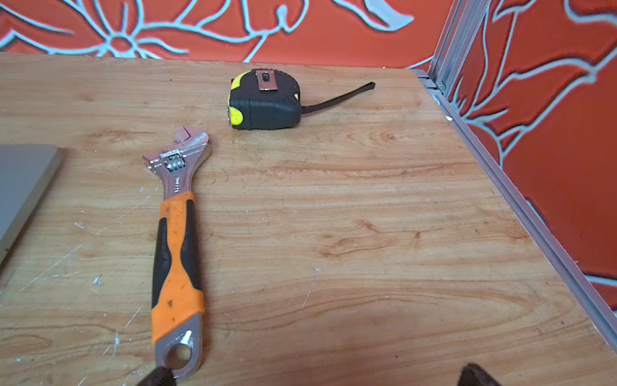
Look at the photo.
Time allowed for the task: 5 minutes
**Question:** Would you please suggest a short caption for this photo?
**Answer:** Adjustable wrench and tape measure on a wooden surface

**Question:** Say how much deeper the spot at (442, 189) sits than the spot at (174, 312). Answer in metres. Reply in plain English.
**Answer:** Approximately 0.112 metres.

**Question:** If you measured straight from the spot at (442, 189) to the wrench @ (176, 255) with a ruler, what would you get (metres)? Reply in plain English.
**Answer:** Around 0.234 metres, point to point.

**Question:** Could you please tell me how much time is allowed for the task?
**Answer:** 5 minutes

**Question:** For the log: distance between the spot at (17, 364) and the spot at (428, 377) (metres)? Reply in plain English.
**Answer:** My estimate is 0.226 metres.

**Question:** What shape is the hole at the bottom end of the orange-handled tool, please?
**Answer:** Roughly round

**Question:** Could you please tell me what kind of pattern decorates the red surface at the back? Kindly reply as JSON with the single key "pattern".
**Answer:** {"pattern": "floral"}

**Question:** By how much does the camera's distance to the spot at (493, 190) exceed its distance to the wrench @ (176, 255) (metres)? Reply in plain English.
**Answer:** Depth difference is 0.092 metres.

